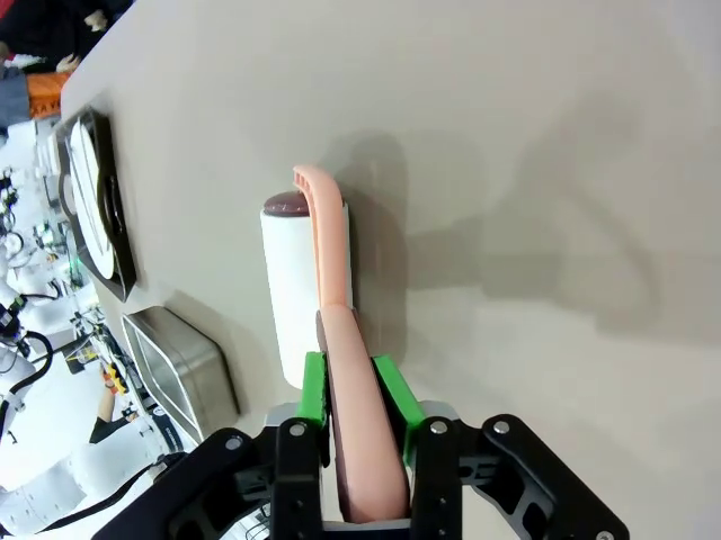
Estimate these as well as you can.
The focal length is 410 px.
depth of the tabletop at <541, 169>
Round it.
about 14 cm
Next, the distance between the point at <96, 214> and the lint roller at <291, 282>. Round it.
about 54 cm
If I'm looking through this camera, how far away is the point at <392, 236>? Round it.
about 20 cm
